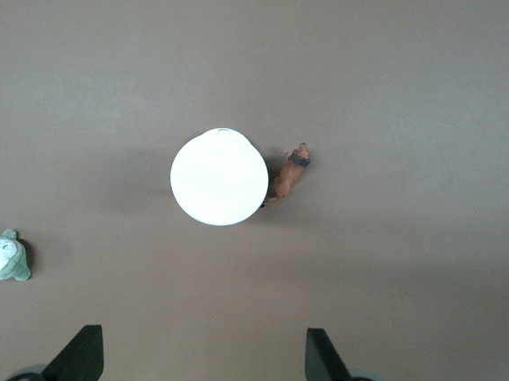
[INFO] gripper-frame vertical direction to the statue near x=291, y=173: up
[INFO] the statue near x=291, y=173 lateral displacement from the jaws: right: 12 centimeters
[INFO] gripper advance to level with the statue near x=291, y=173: 41 centimeters
